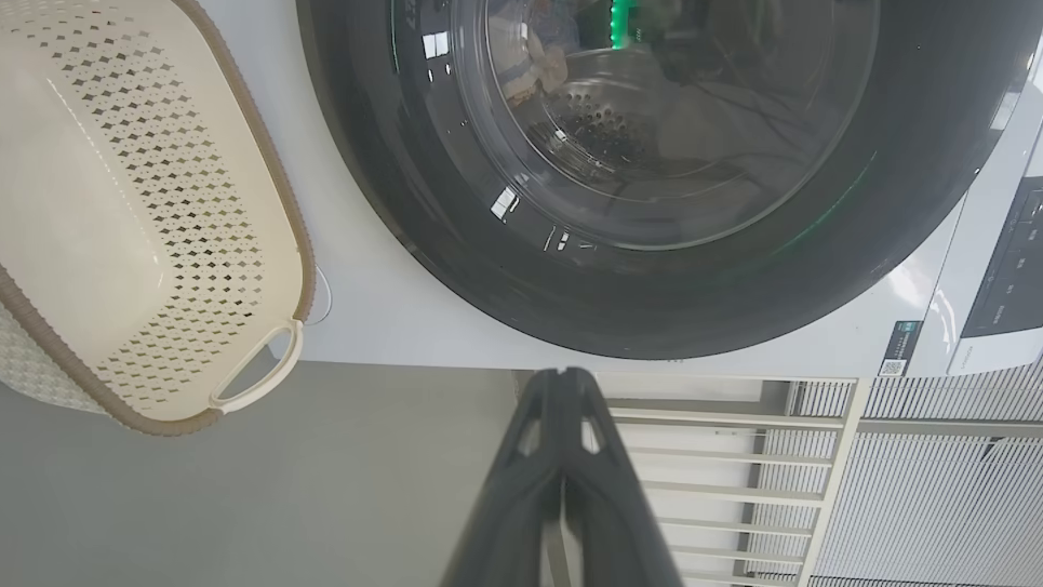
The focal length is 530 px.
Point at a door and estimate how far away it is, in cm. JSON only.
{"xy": [922, 184], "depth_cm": 34.9}
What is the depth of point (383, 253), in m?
0.489
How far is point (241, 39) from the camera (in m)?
0.398
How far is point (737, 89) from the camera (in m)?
0.405
